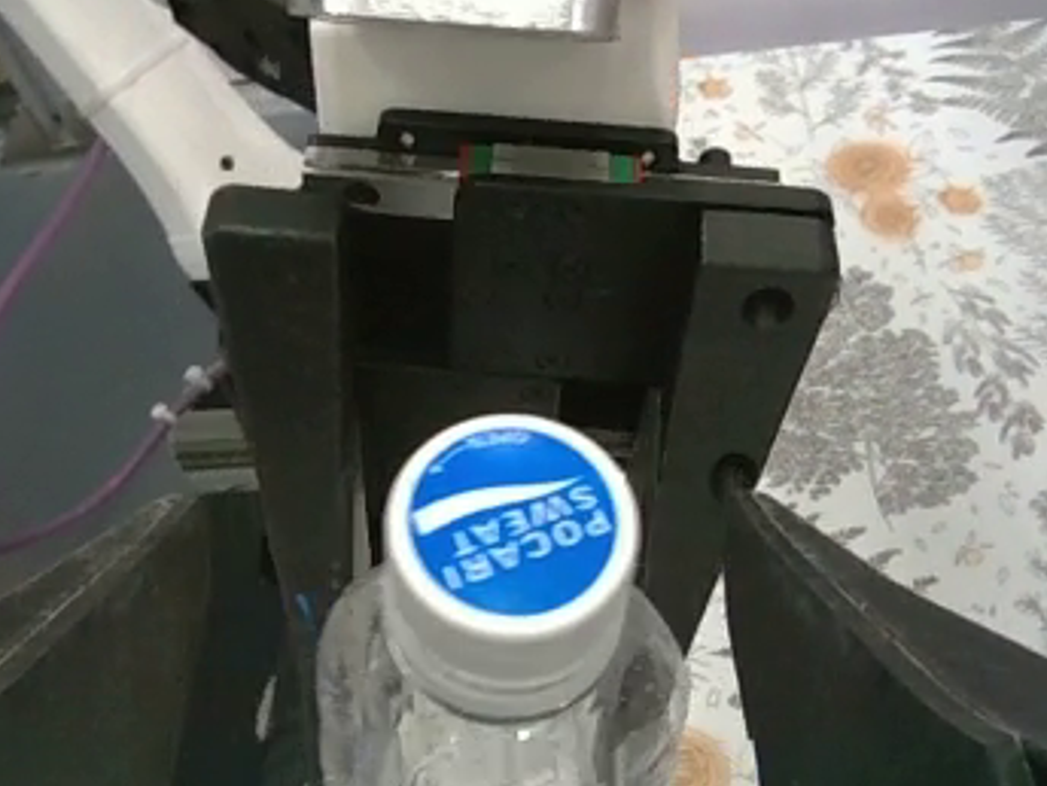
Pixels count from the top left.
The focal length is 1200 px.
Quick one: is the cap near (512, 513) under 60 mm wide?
Yes.
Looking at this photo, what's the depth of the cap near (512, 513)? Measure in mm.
138 mm.
